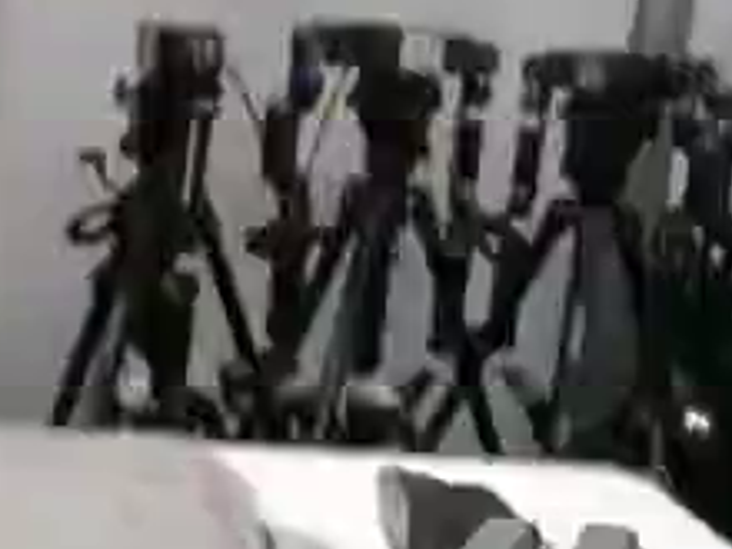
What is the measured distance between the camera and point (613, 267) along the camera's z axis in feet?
4.58

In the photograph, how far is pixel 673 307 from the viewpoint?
4.345 ft

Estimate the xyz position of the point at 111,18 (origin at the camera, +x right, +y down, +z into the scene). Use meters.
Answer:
(-0.367, -0.368, 1.547)

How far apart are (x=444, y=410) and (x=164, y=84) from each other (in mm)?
572

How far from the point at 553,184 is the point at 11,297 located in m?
0.77

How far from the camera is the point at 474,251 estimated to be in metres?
1.48

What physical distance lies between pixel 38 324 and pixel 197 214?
0.55m

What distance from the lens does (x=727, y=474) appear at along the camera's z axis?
1.42m

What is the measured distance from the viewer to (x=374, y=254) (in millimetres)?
1294

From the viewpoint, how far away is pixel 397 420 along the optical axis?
1364mm

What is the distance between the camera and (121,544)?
21.61 inches

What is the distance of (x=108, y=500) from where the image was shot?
1.956 ft

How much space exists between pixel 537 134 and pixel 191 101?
24.07 inches

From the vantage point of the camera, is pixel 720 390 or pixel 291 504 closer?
pixel 291 504

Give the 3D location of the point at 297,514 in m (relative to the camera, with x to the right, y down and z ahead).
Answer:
(-0.041, 0.134, 0.625)

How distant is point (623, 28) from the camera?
6.163 feet

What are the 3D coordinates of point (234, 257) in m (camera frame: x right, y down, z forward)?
(-0.192, -0.024, 1.570)

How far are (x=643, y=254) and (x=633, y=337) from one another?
0.10 m

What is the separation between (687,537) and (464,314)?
749mm
